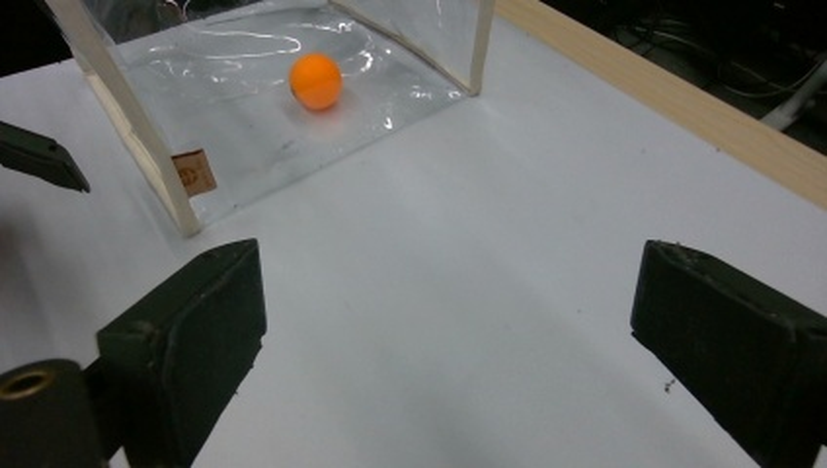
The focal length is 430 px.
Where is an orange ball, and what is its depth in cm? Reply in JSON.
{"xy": [315, 73], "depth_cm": 31.2}
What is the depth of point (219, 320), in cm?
7.1
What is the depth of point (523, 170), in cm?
30.8
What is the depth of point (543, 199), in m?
0.29
